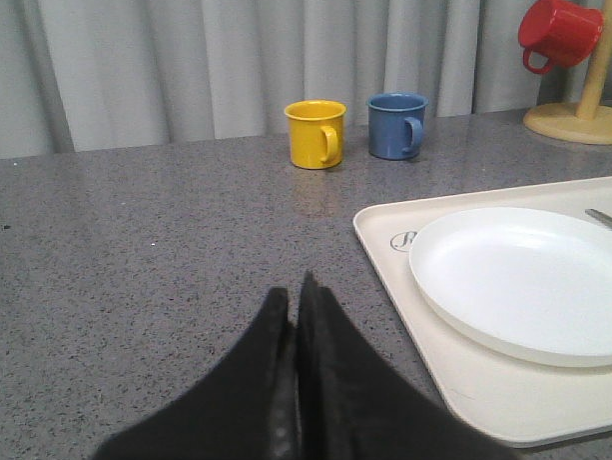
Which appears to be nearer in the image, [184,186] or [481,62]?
[184,186]

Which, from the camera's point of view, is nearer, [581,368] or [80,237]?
[581,368]

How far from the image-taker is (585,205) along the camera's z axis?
49.9 cm

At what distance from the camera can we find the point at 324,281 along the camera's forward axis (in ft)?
1.34

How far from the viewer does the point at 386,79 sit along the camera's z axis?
2.364ft

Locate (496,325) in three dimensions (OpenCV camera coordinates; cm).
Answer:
(13.4, 6.7, 35.0)

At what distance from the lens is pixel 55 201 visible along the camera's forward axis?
56.7cm

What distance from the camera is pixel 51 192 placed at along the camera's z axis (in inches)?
23.23

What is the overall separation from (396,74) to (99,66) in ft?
1.36

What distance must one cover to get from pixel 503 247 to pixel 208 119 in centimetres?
46.7

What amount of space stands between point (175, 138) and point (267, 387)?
702 mm

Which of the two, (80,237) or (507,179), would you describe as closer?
(80,237)

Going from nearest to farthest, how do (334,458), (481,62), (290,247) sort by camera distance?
1. (334,458)
2. (290,247)
3. (481,62)

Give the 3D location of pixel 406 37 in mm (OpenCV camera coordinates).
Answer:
(142, -270, 682)

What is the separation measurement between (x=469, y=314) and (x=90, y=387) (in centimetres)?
26.4

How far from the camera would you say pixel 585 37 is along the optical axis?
1.932ft

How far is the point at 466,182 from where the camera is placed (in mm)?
562

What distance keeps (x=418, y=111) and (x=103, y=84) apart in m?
0.42

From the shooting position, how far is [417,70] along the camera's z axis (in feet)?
2.36

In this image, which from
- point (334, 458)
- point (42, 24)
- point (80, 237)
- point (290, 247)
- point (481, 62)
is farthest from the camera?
point (481, 62)

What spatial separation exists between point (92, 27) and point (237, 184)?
28.5 centimetres

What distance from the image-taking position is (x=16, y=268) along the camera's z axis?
446 mm

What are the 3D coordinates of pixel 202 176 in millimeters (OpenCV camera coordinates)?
(-131, -67, 613)
